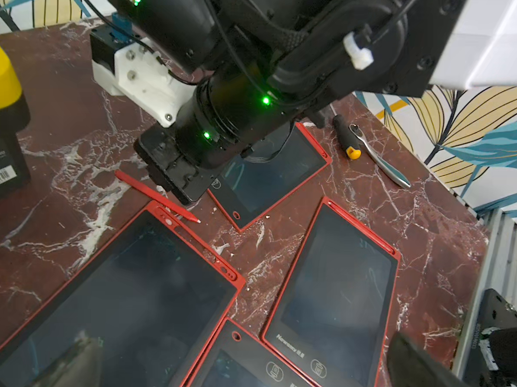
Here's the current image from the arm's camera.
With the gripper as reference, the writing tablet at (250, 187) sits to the right.
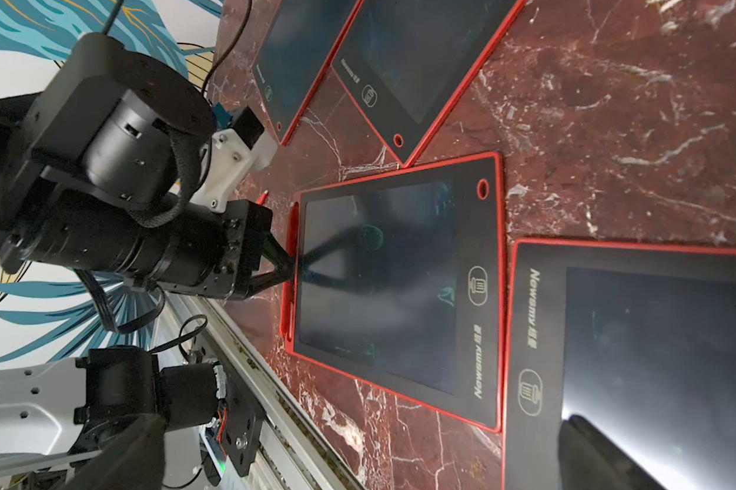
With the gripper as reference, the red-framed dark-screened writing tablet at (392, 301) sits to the right.
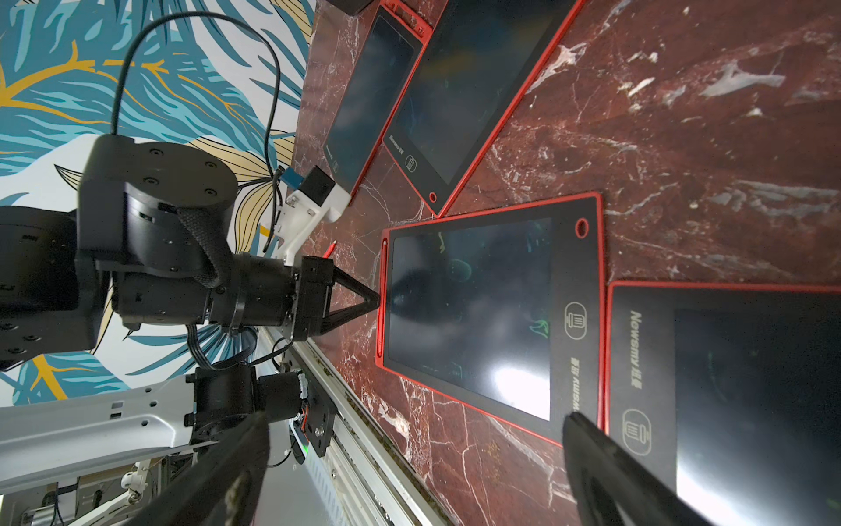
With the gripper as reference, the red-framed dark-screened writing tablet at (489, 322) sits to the right.
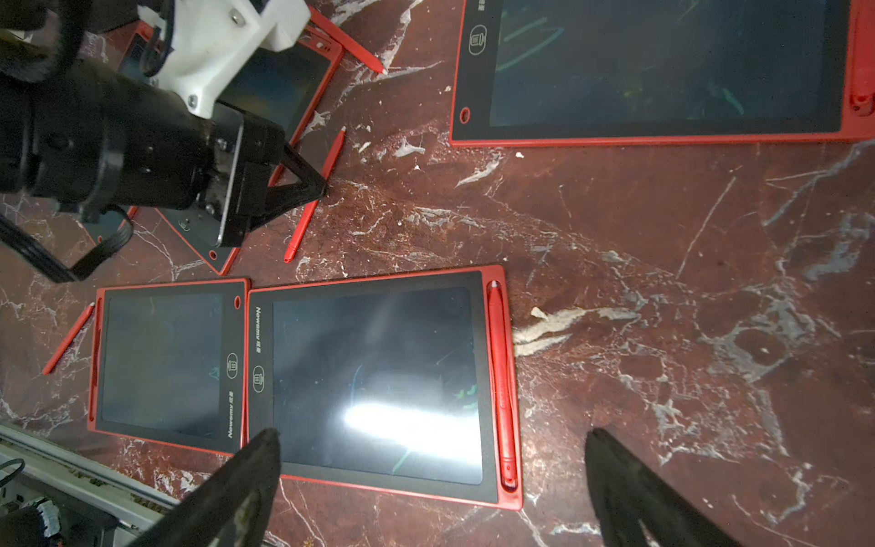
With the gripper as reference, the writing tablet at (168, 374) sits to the left.
